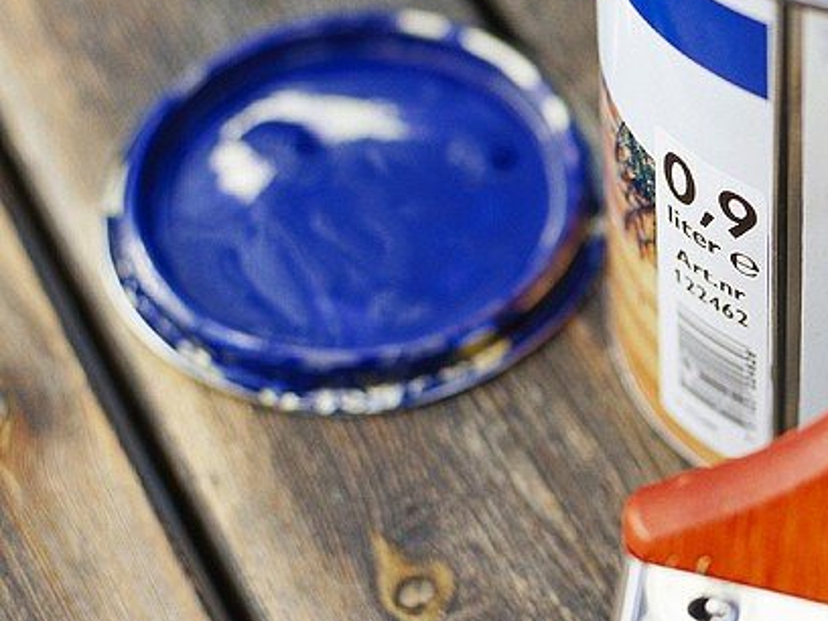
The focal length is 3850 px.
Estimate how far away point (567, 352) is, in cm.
69.5
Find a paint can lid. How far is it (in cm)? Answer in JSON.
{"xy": [356, 212], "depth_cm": 70.7}
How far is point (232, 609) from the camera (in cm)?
66.6
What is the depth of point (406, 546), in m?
0.668
